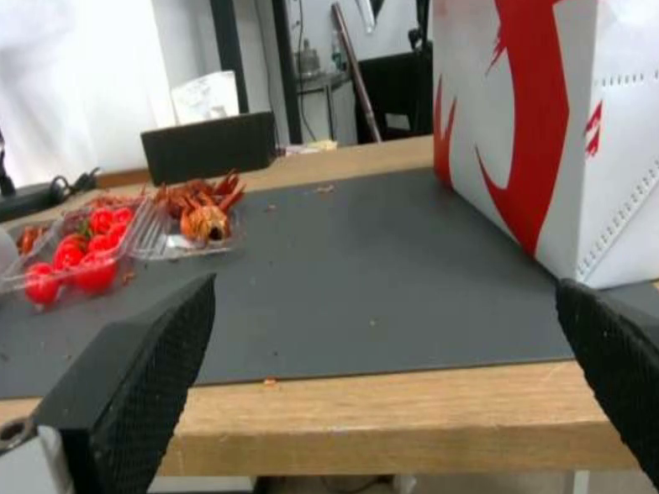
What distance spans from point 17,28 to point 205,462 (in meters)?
0.975

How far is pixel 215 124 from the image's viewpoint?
74.5 cm

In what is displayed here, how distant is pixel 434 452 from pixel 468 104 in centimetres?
26.1

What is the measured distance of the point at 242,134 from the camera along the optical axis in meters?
0.745

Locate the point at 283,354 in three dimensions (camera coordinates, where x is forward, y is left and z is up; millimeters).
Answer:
(241, 27, -48)

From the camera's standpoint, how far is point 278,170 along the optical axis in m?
0.731

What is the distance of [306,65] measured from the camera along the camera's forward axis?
1.922 m

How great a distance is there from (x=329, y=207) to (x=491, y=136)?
0.670 ft

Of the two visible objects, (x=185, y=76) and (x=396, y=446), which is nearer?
(x=396, y=446)

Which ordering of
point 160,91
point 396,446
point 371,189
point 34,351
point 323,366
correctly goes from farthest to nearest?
point 160,91
point 371,189
point 34,351
point 323,366
point 396,446

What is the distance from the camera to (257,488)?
1.164 meters

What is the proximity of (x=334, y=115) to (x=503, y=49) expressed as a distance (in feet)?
5.457

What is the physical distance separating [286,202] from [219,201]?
0.294 feet

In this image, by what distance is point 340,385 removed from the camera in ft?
0.687

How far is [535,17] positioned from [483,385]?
0.179m

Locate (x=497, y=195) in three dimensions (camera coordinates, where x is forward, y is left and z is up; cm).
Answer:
(33.1, -13.9, 3.2)

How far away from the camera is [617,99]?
0.695 ft

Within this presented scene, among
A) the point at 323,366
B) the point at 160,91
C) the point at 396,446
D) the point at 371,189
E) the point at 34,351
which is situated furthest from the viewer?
the point at 160,91

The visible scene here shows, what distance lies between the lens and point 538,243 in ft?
0.902

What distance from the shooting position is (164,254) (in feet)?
1.353

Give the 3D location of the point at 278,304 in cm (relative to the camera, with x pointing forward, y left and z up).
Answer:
(29.6, 3.6, -3.1)

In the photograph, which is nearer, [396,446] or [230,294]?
[396,446]

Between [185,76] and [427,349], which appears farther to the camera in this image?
[185,76]
